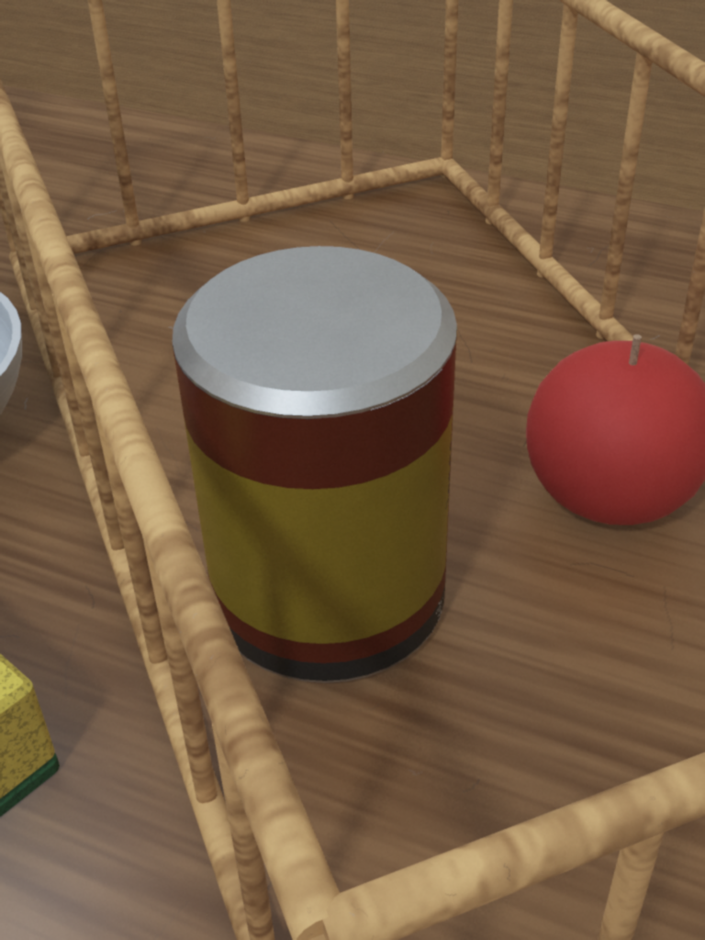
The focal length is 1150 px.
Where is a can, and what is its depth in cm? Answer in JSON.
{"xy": [321, 455], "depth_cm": 28.1}
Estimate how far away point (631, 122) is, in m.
0.411
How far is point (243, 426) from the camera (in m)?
0.280
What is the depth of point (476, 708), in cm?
33.7
